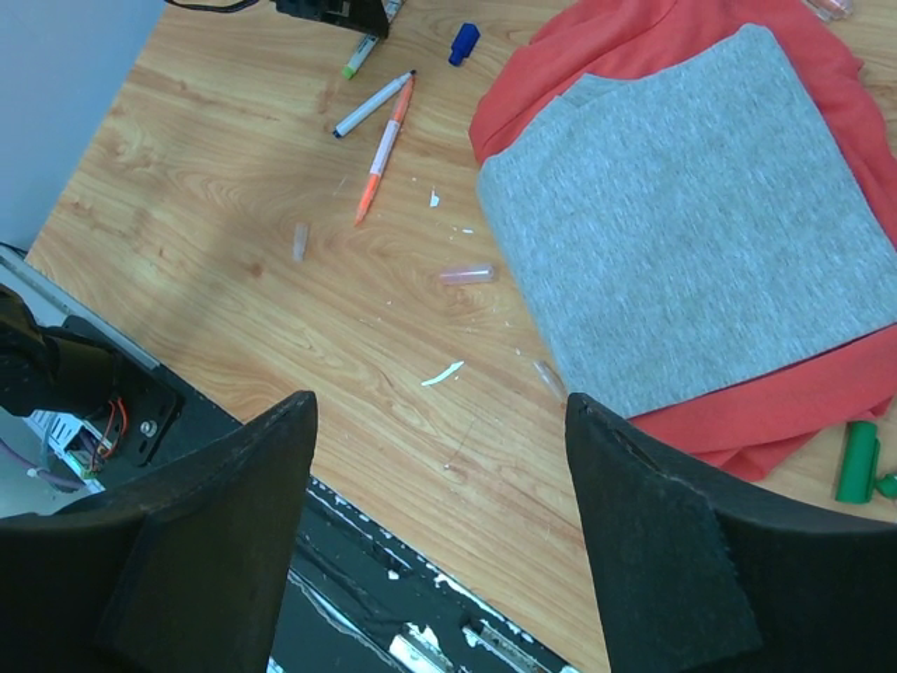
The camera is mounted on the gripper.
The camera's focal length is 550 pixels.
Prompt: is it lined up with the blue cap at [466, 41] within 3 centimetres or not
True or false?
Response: False.

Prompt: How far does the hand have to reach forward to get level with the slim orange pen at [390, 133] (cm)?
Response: 32.9 centimetres.

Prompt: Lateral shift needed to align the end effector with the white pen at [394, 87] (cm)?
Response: 3.6 centimetres to the left.

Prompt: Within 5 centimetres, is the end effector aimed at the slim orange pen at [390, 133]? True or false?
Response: False.

